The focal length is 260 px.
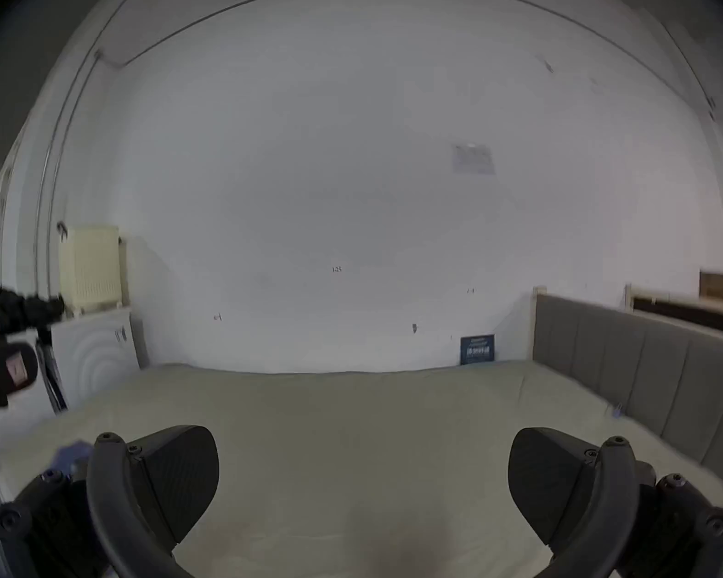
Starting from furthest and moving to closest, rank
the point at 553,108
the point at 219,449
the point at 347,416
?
the point at 553,108 → the point at 347,416 → the point at 219,449

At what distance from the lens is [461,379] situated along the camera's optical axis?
0.960m

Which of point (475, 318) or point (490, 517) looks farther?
point (475, 318)

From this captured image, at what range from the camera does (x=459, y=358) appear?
1168 millimetres

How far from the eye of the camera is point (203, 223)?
1.177 m

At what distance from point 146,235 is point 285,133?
100.8 cm

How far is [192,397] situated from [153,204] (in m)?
1.142

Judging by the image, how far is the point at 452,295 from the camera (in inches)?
45.43

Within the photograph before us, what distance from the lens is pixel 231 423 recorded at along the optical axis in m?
0.687

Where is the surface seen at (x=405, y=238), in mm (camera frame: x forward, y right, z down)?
(1146, 195, -229)

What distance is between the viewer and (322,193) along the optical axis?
1145mm

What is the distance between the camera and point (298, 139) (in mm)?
1128

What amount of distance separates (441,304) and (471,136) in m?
0.865

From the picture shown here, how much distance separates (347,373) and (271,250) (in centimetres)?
66.5

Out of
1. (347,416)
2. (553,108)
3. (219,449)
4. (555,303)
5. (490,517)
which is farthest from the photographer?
(553,108)

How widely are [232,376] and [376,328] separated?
2.356 feet

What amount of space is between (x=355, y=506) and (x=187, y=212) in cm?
147.5

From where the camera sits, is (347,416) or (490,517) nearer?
(490,517)

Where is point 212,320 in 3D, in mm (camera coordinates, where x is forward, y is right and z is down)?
(1209, -773, 154)

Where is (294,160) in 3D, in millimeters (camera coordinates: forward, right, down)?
(1137, -323, -616)

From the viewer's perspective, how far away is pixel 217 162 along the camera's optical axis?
114.9cm

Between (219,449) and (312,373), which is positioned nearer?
(219,449)

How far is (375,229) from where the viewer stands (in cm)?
114.9
